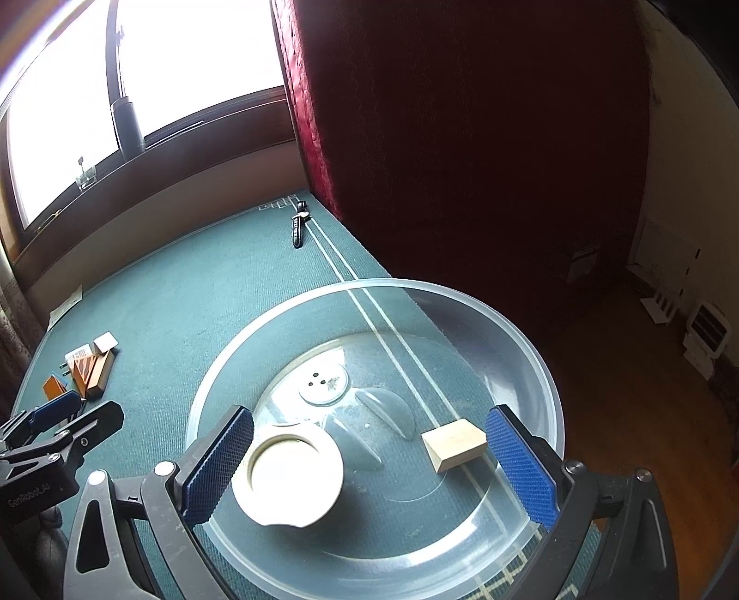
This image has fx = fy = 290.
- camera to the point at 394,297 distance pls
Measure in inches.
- 9.2 inches
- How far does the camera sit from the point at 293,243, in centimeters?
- 36.4 centimeters
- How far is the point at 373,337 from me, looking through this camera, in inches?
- 9.0 inches
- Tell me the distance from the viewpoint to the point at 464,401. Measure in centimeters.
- 17.5 centimeters
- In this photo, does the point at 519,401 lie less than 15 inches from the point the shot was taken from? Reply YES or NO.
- YES
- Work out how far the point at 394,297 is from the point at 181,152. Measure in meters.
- 0.619 meters
